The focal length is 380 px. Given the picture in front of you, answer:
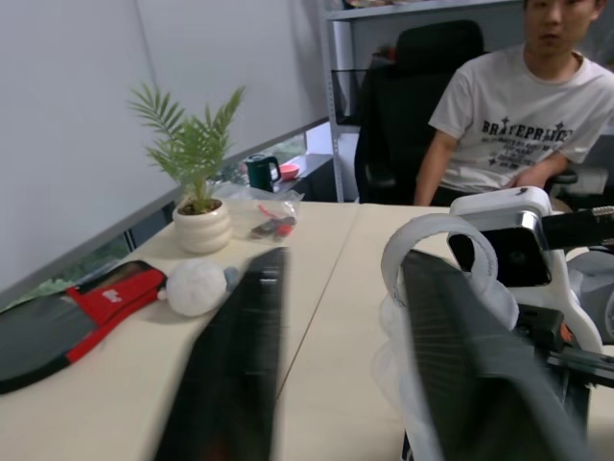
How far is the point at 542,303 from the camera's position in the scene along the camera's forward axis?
0.611ft

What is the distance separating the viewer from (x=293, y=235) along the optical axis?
677 mm

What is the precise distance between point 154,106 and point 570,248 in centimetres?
55.9

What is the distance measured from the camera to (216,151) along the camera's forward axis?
603mm

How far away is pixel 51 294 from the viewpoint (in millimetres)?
531

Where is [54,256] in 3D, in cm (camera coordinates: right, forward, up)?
(-47.6, 70.4, -4.7)

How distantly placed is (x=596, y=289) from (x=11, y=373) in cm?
54.0

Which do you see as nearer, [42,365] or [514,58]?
[42,365]

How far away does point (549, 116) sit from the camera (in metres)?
1.048

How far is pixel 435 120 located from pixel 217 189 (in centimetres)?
75.8

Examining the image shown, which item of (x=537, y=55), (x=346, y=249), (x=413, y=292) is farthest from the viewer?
(x=537, y=55)

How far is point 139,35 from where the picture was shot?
86.2 cm

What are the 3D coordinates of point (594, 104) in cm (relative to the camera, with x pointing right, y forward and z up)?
(78.1, 101.5, 34.8)

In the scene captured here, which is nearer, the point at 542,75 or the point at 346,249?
the point at 346,249

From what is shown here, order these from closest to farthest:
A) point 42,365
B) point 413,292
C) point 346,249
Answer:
point 413,292, point 42,365, point 346,249

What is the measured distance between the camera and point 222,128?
23.14 inches

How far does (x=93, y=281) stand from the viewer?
1.781ft

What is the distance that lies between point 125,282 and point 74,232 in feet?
0.973

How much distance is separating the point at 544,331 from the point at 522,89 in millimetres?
1094

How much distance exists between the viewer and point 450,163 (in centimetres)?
119.2

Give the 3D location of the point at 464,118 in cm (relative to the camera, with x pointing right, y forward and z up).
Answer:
(46.8, 111.7, 33.7)

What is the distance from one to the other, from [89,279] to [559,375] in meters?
0.577

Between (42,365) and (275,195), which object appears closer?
(42,365)
